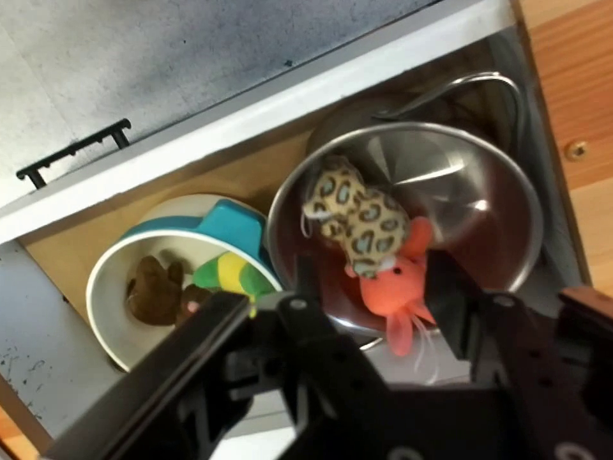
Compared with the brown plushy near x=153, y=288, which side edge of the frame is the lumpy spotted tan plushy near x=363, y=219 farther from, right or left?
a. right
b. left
b. left

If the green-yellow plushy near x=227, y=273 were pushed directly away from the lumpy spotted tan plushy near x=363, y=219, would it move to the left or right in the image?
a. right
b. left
b. left

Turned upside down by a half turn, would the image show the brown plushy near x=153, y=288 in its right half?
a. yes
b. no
a. yes

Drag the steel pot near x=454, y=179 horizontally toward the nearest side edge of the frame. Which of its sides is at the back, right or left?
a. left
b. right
a. left

